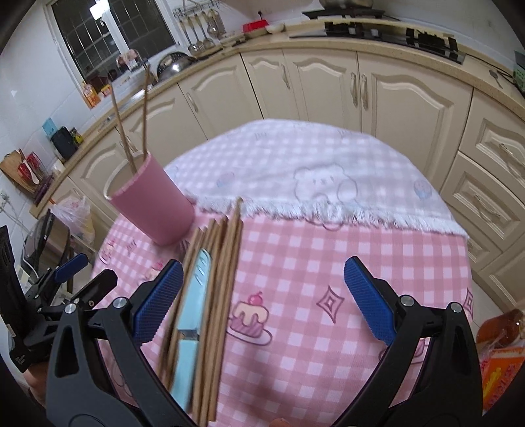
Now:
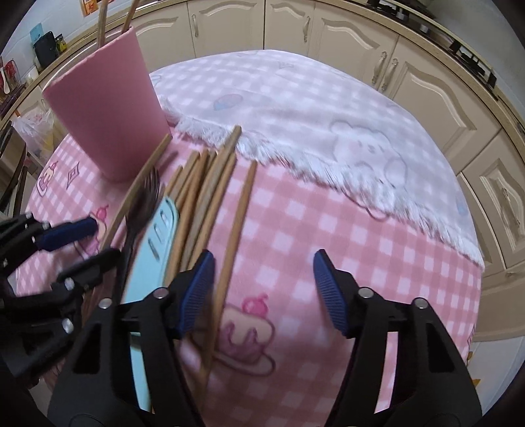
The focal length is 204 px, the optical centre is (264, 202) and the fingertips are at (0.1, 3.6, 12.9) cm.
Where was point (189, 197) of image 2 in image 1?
[213, 246]
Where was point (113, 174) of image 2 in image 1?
[163, 241]
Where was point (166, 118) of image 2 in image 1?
[188, 200]
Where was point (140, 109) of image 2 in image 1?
[171, 202]
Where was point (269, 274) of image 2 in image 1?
[262, 279]
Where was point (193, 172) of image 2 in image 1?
[213, 231]
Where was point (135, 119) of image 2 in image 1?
[169, 208]
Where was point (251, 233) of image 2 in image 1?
[249, 258]
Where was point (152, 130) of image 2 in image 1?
[181, 211]
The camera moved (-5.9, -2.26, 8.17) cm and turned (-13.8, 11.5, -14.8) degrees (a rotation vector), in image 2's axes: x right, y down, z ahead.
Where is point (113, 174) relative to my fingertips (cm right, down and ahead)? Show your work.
In image 1: (163, 241)
Lens distortion: too large to triangulate
Depth by eye ~ 13.6 cm
Right of the camera ~ -12.8 cm
Down from the camera ~ -2.3 cm
From the fingertips = (right, down, depth) - fingertips = (-12.8, -2.3, 13.6) - (0.1, 3.6, 12.9) = (-12.9, -5.9, 0.7) cm
Between the fingers? no
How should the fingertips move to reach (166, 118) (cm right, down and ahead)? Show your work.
In image 1: (188, 200)
Lens distortion: too large to triangulate
Depth by eye ~ 16.8 cm
Right of the camera ~ -9.5 cm
Down from the camera ~ -8.1 cm
From the fingertips = (right, down, depth) - fingertips = (-9.5, -8.1, 16.8) - (0.1, 3.6, 12.9) = (-9.6, -11.7, 3.9) cm
Between the fingers? no
